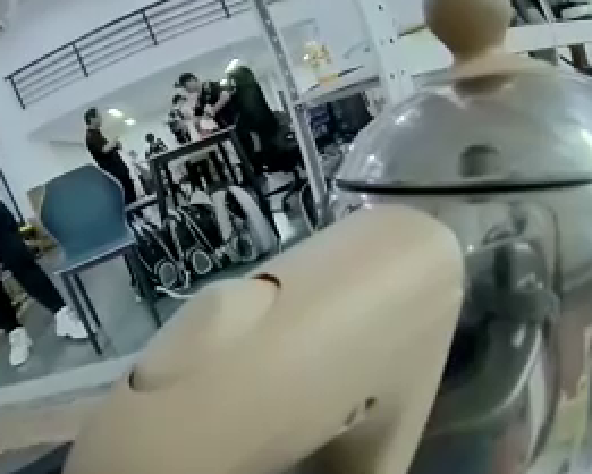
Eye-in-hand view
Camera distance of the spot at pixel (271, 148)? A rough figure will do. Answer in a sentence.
The spot at pixel (271, 148) has a depth from the camera of 271 cm.

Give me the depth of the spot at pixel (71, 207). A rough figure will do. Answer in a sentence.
Seen from the camera, the spot at pixel (71, 207) lies at a depth of 144 cm.

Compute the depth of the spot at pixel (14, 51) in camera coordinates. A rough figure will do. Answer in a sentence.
The distance from the camera to the spot at pixel (14, 51) is 474 cm.

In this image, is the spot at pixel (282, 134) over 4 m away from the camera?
no

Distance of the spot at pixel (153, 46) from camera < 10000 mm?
yes

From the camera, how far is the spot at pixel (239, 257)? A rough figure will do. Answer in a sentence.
The spot at pixel (239, 257) is at a depth of 191 cm.

